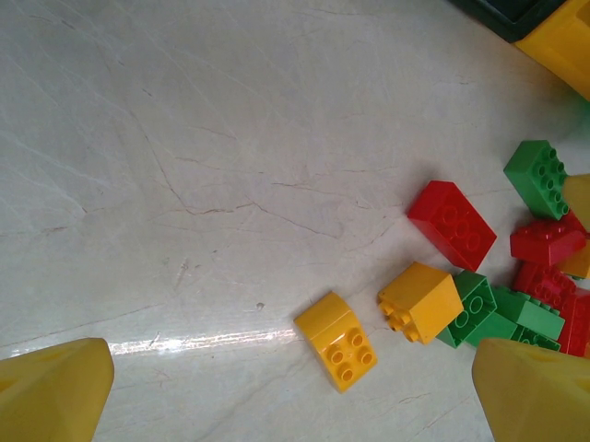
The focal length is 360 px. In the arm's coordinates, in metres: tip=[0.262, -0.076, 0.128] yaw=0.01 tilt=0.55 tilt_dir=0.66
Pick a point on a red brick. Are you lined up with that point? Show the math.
Red brick: pixel (452, 225)
Going straight down, the gripper lands at: (198, 263)
Gap right in the picture ≈ 0.161 m
Gap up in the picture ≈ 0.012 m
Picture right, in the arm's axes = (cos(yaw), sin(yaw)) = (cos(0.01), sin(0.01)) = (1.000, 0.010)
Picture up, in the arm's axes = (-sin(yaw), cos(yaw)) = (-0.010, 1.000)
Move = gap right * picture right + gap up * picture up = 0.161 * (1.000, 0.010) + 0.012 * (-0.010, 1.000) = (0.161, 0.014) m
Target = tip + move = (0.262, -0.076) + (0.161, 0.014) = (0.423, -0.062) m
Distance to move = sqrt(0.161^2 + 0.014^2) = 0.162 m
Lined up (within 0.02 m)? 0.162 >= 0.02, so no
